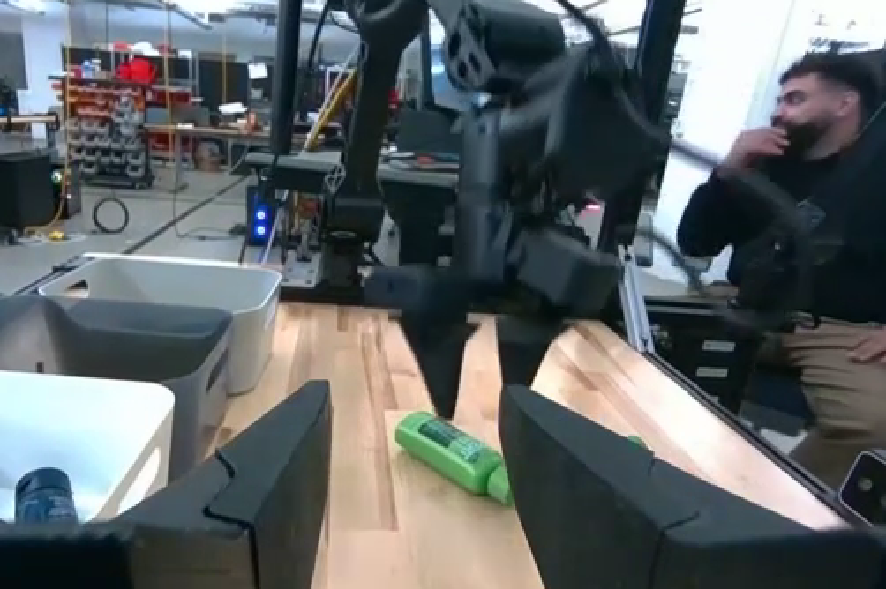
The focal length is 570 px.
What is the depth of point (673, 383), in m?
0.582
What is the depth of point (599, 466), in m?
0.072
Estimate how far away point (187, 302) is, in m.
0.613
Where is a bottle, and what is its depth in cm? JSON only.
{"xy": [45, 496], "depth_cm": 30.3}
